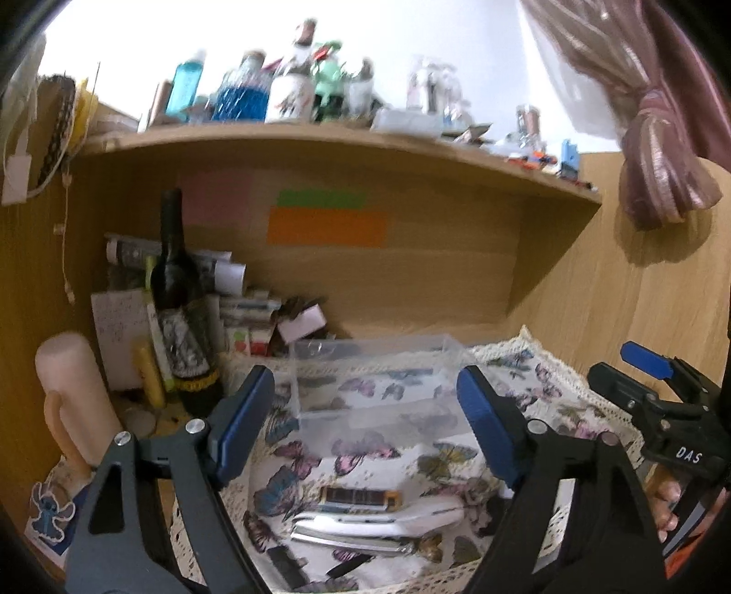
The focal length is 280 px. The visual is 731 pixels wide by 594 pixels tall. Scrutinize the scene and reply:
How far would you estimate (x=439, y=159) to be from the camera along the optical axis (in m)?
0.28

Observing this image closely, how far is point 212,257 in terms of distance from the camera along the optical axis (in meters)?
0.32

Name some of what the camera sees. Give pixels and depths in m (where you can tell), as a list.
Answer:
- clear plastic box (375, 379)
- pink cylinder (73, 393)
- wooden shelf (320, 142): 0.240 m
- butterfly-print cloth (375, 462): 0.276 m
- dark wine bottle (183, 315): 0.266 m
- tied curtain (663, 151)

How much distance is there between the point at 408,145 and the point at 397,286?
31.0 centimetres

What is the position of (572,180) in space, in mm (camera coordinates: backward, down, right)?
(-314, -175, 313)

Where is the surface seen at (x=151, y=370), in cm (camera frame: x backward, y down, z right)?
(-28.8, 10.1, -28.8)

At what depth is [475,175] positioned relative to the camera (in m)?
0.35

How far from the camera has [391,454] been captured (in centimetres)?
28.8

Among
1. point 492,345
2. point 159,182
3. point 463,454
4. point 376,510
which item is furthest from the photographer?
point 492,345

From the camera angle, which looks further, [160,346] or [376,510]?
[160,346]

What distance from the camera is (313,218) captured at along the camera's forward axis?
45.4 cm

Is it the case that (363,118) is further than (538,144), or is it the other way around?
(538,144)

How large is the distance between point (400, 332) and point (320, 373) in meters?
0.20

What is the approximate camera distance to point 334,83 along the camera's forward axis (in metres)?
0.32

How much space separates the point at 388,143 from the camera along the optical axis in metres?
0.24

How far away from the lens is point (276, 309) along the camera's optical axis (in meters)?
0.38

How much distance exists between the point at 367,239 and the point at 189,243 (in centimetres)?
31.5

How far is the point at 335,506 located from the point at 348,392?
0.20m
